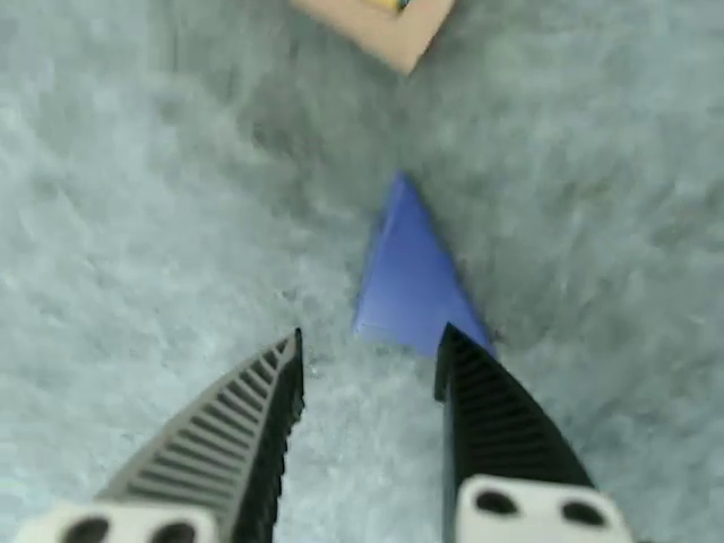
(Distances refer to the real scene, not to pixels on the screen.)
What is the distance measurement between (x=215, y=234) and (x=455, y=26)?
0.090 meters

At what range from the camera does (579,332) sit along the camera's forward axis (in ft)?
0.522

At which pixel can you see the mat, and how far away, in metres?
(136, 204), 0.154 metres

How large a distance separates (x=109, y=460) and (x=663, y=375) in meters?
0.188

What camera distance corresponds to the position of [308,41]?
0.139m

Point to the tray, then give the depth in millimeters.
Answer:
(390, 34), 130 millimeters

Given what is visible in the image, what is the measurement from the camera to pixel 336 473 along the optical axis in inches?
7.03

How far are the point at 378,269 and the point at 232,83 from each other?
67mm

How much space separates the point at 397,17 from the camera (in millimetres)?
128

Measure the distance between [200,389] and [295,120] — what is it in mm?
93

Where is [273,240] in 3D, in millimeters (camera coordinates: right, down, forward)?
(-26, -10, 155)

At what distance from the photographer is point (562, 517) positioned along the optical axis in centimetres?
7.2

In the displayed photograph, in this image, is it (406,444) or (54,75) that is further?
(406,444)

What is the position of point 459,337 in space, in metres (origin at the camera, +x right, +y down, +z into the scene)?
(0.024, 0.015, 0.121)

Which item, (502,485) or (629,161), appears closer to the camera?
(502,485)

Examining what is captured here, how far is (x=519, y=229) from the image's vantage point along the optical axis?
0.494 ft

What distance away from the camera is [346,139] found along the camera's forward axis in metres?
0.146

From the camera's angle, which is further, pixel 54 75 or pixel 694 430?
pixel 694 430

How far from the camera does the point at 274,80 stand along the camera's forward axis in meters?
0.142
